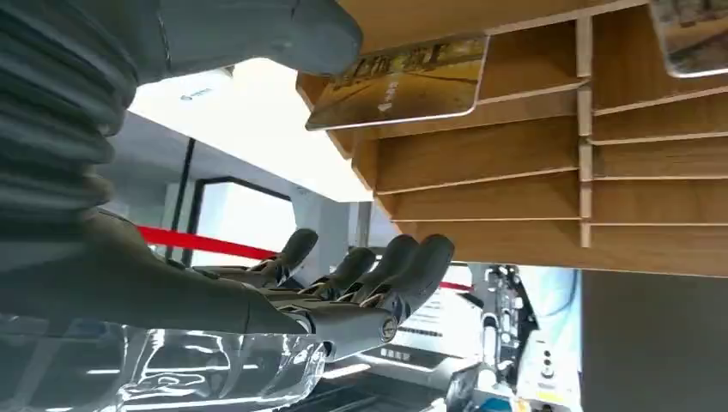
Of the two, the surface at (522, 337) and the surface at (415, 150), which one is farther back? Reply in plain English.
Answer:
When the surface at (522, 337) and the surface at (415, 150) are compared by camera distance, the farther is the surface at (522, 337).
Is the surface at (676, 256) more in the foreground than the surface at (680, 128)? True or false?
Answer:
false
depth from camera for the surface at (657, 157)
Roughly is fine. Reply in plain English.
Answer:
From the viewpoint of this photo, the surface at (657, 157) is 14 cm away.
